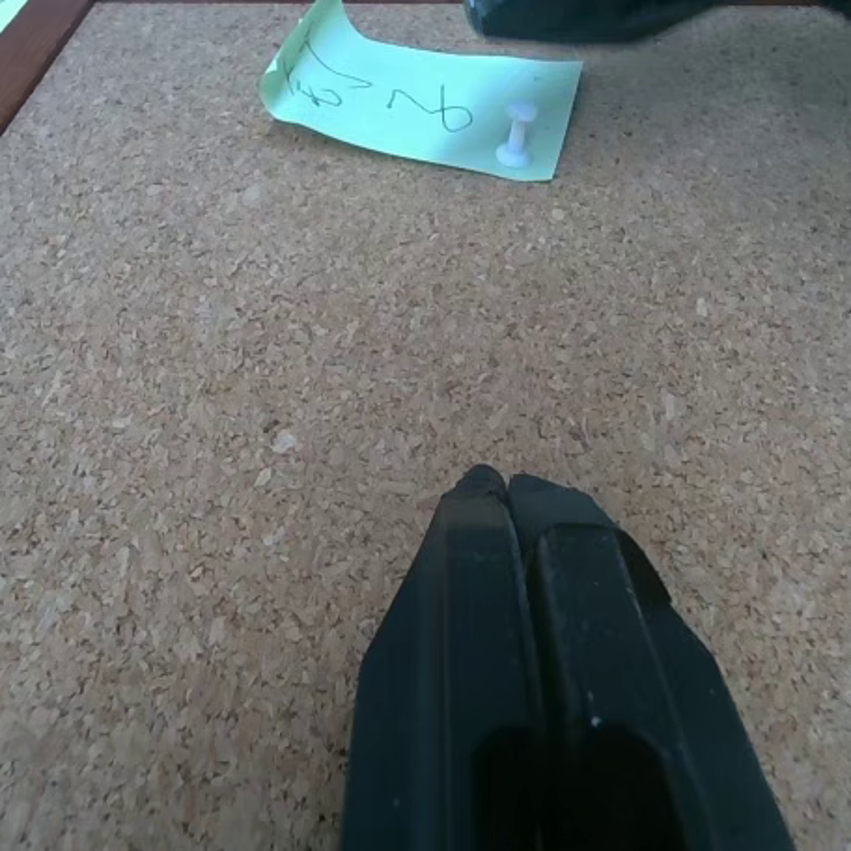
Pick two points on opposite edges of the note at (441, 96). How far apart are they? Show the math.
True size ≈ 6.9 cm
Edge pixels: (282, 45), (565, 136)
Size in pixels = sqrt((565 - 282)^2 + (136 - 45)^2) = 297 px
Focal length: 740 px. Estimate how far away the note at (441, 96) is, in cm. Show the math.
Distance = focal length * true size / size in pixels = 740 * 6.9 / 297 = 17.2 cm
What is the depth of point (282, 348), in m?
0.13
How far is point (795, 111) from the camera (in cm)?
17.3
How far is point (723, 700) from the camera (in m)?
0.06
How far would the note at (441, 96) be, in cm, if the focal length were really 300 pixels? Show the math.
Distance = focal length * true size / size in pixels = 300 * 6.9 / 297 = 7.0 cm
